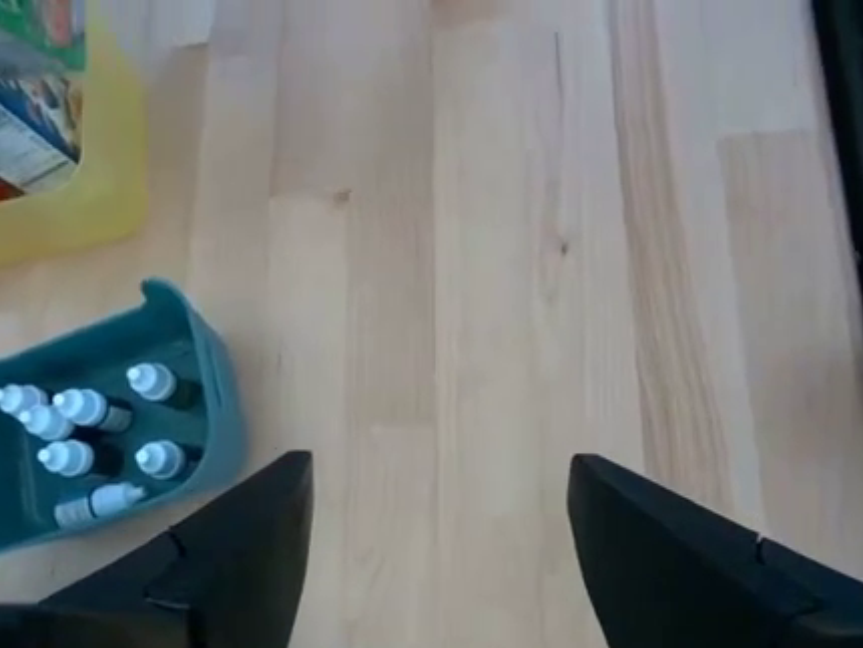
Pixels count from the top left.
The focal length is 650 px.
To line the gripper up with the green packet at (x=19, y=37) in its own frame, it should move 187 millimeters to the left and 100 millimeters up.
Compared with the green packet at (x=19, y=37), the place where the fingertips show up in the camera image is lower.
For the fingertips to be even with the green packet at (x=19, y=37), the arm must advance 254 millimeters.
